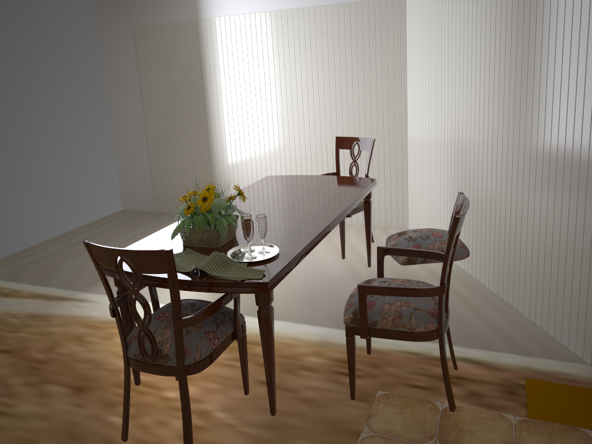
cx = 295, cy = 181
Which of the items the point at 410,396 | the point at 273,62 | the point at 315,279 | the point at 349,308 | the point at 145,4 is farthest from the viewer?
the point at 145,4

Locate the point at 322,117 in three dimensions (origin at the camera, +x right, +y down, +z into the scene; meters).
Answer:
(0.24, -0.58, 4.60)

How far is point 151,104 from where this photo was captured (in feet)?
17.3

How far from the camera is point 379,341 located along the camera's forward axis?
8.94 ft

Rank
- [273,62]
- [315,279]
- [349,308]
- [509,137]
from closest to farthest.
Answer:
[349,308] < [509,137] < [315,279] < [273,62]

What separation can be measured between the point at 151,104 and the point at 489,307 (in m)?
3.78

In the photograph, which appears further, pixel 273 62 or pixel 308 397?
pixel 273 62

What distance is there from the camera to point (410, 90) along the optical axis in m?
4.21

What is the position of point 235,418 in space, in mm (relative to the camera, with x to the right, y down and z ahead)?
(-259, 1019, 2191)

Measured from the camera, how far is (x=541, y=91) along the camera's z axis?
2573 mm

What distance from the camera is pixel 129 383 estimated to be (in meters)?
1.79

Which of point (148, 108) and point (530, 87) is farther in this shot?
point (148, 108)

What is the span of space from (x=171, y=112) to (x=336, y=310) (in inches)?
117

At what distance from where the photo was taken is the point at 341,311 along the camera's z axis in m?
3.08

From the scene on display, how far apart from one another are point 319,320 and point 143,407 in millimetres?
1094

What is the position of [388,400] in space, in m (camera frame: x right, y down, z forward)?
(0.40, 0.96, 2.23)

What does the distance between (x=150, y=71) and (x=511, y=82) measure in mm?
3613

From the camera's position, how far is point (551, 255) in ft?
8.61

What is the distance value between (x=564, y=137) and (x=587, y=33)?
0.48m

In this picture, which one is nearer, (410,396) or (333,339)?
(410,396)

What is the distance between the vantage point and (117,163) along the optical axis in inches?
222

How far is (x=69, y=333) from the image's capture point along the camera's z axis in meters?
3.01

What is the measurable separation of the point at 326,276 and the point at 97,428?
1.82 m
